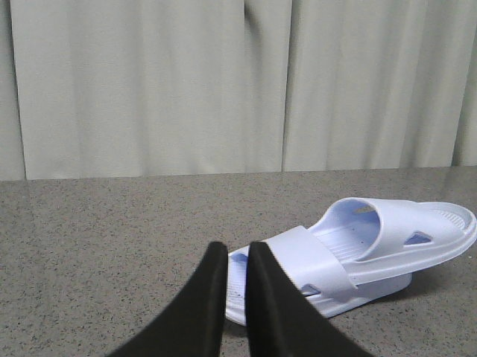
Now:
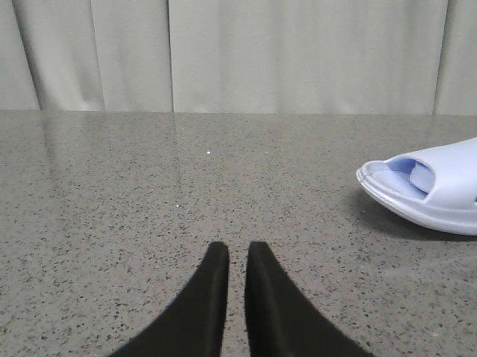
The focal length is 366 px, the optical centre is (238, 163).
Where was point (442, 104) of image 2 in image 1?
[288, 163]
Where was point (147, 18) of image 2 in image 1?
out of view
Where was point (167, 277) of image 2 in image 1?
out of view
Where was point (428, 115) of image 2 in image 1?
[277, 172]
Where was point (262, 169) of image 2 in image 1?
[120, 260]
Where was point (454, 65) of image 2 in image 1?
[295, 131]
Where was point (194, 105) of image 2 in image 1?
[50, 171]
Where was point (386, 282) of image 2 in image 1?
out of view
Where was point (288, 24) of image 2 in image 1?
[148, 94]
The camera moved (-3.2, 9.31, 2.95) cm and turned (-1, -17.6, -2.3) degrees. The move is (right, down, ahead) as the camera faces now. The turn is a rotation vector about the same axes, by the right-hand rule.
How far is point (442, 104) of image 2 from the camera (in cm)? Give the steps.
Match in image 1: (288, 163)
Lens distortion: small
Corrected for the turn = (288, 163) rotated by (1, 17.6, 2.3) degrees = (412, 161)
Shift in y = 161 - 104 = 57 px
Pixels from centre = 161 - 163 = -2 px
Depth = (focal length * move down - pixels from centre * move ahead) / shift = (366 * 9.31 - (-2) * 2.95) / 57 = (3407.46 - (-5.9)) / 57 = 3413.36 / 57 = 59.9 cm
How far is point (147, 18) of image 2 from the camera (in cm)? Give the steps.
Match in image 1: out of view, so can't triangulate
Estimated depth ~ 58.0 cm
